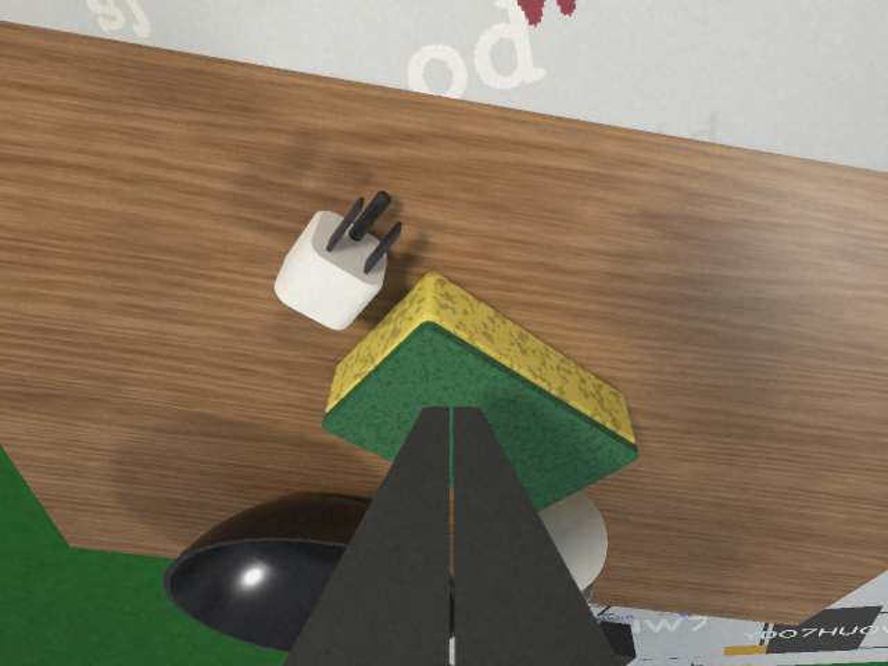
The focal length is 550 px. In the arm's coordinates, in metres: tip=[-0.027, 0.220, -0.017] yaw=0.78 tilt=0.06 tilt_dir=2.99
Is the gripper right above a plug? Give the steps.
Plug: at (337, 268)
Going straight down, the gripper lands at: (458, 250)
Gap right in the picture: about -0.034 m
Gap up in the picture: about 0.011 m, after correcting for the viewing angle (in raw pixels, the point is below the landing spot)
Picture right, in the arm's axes = (cos(yaw), sin(yaw)) = (cos(0.78), sin(0.78)) = (0.711, 0.703)
Picture up, in the arm's axes = (-sin(yaw), cos(yaw)) = (-0.703, 0.711)
Move = gap right * picture right + gap up * picture up = -0.034 * (0.711, 0.703) + 0.011 * (-0.703, 0.711) = (-0.032, -0.016) m
Goal = tip + move = (-0.027, 0.220) + (-0.032, -0.016) = (-0.059, 0.204) m
Distance to move = sqrt((-0.032)^2 + (-0.016)^2) = 0.036 m
Lined up (within 0.02 m)? 0.036 >= 0.02, so no
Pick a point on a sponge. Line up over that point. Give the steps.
Sponge: at (489, 372)
Going straight down, the gripper lands at: (458, 250)
Gap right in the picture: about 0.011 m
Gap up in the picture: about -0.025 m
Picture right, in the arm's axes = (cos(yaw), sin(yaw)) = (cos(0.78), sin(0.78)) = (0.711, 0.703)
Picture up, in the arm's axes = (-sin(yaw), cos(yaw)) = (-0.703, 0.711)
Move = gap right * picture right + gap up * picture up = 0.011 * (0.711, 0.703) + (-0.025) * (-0.703, 0.711) = (0.025, -0.010) m
Goal = tip + move = (-0.027, 0.220) + (0.025, -0.010) = (-0.002, 0.210) m
Distance to move = sqrt(0.025^2 + (-0.010)^2) = 0.027 m
Lined up before moving (within 0.02 m)? 0.027 >= 0.02, so no
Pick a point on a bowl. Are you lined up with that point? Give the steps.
Bowl: at (267, 573)
Going straight down, the gripper lands at: (458, 250)
Gap right in the picture: about -0.113 m
Gap up in the picture: about -0.228 m
Picture right, in the arm's axes = (cos(yaw), sin(yaw)) = (cos(0.78), sin(0.78)) = (0.711, 0.703)
Picture up, in the arm's axes = (-sin(yaw), cos(yaw)) = (-0.703, 0.711)
Move = gap right * picture right + gap up * picture up = -0.113 * (0.711, 0.703) + (-0.228) * (-0.703, 0.711) = (0.080, -0.242) m
Goal = tip + move = (-0.027, 0.220) + (0.080, -0.242) = (0.053, -0.022) m
Distance to move = sqrt(0.080^2 + (-0.242)^2) = 0.255 m
Lined up (within 0.02 m)? 0.255 >= 0.02, so no
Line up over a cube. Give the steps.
Cube: at (620, 640)
Going straight down, the gripper lands at: (458, 250)
Gap right in the picture: about 0.118 m
Gap up in the picture: about -0.320 m
Picture right, in the arm's axes = (cos(yaw), sin(yaw)) = (cos(0.78), sin(0.78)) = (0.711, 0.703)
Picture up, in the arm's axes = (-sin(yaw), cos(yaw)) = (-0.703, 0.711)
Move = gap right * picture right + gap up * picture up = 0.118 * (0.711, 0.703) + (-0.320) * (-0.703, 0.711) = (0.309, -0.145) m
Goal = tip + move = (-0.027, 0.220) + (0.309, -0.145) = (0.282, 0.075) m
Distance to move = sqrt(0.309^2 + (-0.145)^2) = 0.341 m
Lined up before moving (within 0.02 m)? 0.341 >= 0.02, so no
